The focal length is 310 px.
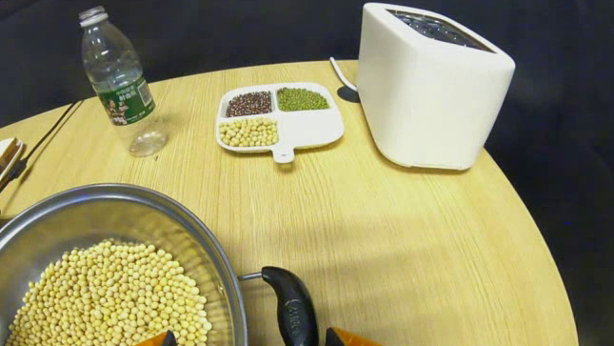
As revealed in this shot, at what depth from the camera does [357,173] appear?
1.085 ft

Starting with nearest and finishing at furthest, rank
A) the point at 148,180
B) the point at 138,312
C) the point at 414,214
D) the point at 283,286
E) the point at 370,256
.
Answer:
the point at 283,286, the point at 138,312, the point at 370,256, the point at 414,214, the point at 148,180

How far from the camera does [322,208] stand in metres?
0.294

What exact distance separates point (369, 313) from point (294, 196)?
147mm

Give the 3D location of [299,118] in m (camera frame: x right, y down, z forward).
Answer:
(-0.008, -0.078, 0.380)

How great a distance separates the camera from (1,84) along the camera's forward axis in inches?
17.20

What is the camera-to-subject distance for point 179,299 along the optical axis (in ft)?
0.677

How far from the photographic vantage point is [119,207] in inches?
8.40

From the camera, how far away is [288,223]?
0.914 feet

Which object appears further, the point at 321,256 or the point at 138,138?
the point at 138,138

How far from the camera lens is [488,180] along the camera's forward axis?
0.331m

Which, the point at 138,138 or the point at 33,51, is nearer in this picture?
the point at 138,138

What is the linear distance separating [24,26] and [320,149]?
68.3cm

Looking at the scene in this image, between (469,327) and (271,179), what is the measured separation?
254mm

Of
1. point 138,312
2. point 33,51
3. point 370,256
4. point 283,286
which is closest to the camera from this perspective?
point 283,286

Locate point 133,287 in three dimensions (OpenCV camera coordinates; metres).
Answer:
(-0.144, 0.109, 0.210)

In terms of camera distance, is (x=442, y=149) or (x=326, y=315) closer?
(x=326, y=315)

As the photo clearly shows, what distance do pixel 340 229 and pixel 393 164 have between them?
4.74 inches

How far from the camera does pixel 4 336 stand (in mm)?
133

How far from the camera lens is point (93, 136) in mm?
396

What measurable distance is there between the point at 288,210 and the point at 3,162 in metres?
0.494

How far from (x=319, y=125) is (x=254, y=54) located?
32.4cm

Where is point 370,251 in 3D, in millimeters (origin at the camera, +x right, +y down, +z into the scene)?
(58, 75, 257)
